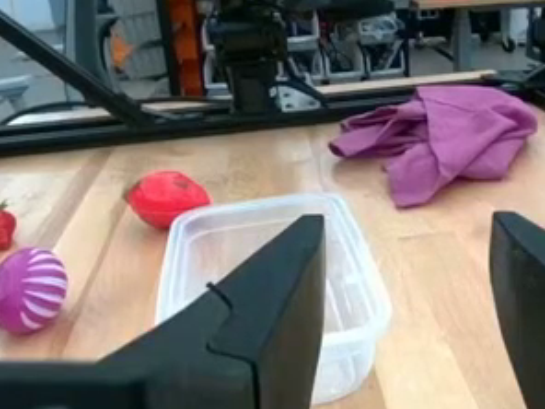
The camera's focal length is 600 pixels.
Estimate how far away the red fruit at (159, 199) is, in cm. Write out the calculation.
Actual span ~ 5.3 cm
Edge pixels: (136, 213), (192, 181)
Span in the image = sqrt((192 - 136)**2 + (213 - 181)**2) = 64 px
Depth = focal length * actual span / span in the image = 600 * 5.3 / 64 = 49.7 cm
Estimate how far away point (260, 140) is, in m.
0.72
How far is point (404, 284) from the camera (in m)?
0.42
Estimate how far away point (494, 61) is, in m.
4.12
